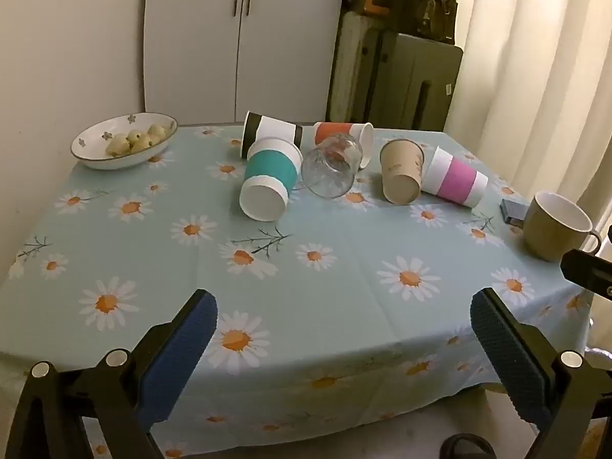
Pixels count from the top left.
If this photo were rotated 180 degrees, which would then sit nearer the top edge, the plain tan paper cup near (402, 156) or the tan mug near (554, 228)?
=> the tan mug
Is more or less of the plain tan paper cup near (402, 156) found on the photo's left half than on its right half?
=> less
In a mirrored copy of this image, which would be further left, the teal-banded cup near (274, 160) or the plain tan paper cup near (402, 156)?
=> the plain tan paper cup
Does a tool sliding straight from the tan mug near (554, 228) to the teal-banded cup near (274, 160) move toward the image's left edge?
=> yes
